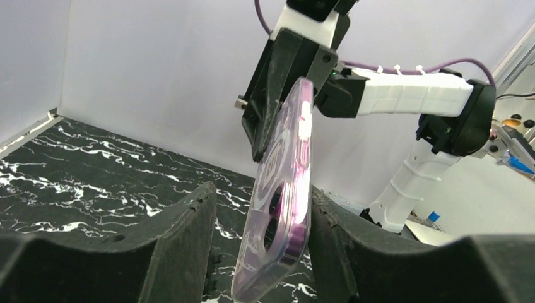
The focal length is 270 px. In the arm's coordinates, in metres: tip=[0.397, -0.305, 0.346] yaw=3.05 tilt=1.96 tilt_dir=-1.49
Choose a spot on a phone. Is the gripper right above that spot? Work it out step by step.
Phone: pixel (277, 223)
Where the gripper would land: below the image
Offset right in the image ≈ 0.008 m
Offset up in the image ≈ -0.031 m (measured in the arm's xy plane; from this camera angle, the point appears above the landing spot)
Image right, in the arm's axes = (cos(yaw), sin(yaw)) = (cos(3.05), sin(3.05)) = (-0.996, 0.091)
Image up, in the arm's axes = (-sin(yaw), cos(yaw)) = (-0.091, -0.996)
Move = offset right * image right + offset up * image up = 0.008 * (-0.996, 0.091) + (-0.031) * (-0.091, -0.996) = (-0.005, 0.032) m
Target = tip + move = (0.397, -0.305) + (-0.005, 0.032) = (0.392, -0.273) m
Length of the move = sqrt((-0.005)^2 + 0.032^2) = 0.032 m
Lined up (within 0.02 m)? 0.032 >= 0.02, so no
